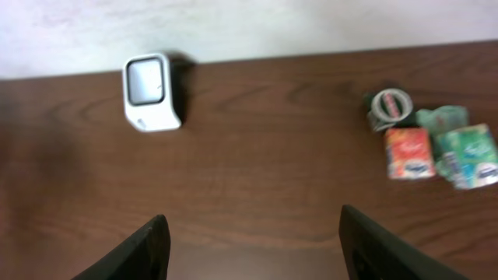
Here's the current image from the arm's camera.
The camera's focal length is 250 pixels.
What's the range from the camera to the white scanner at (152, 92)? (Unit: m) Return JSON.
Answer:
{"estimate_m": 0.438}
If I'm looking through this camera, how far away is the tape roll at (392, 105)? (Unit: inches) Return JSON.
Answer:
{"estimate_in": 15.7}
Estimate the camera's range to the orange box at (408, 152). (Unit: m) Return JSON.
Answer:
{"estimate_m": 0.370}
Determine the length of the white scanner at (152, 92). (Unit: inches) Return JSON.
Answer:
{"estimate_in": 5.4}
